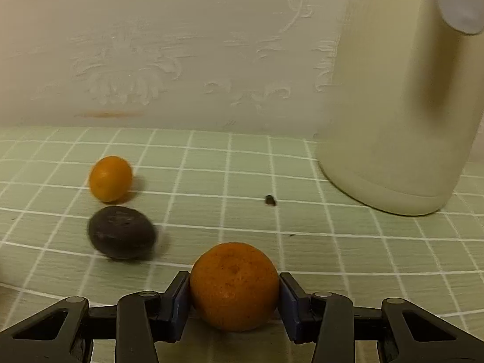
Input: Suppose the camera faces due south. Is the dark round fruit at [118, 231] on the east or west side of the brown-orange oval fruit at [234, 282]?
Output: east
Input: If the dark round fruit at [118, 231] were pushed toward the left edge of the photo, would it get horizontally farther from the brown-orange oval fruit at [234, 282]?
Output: yes
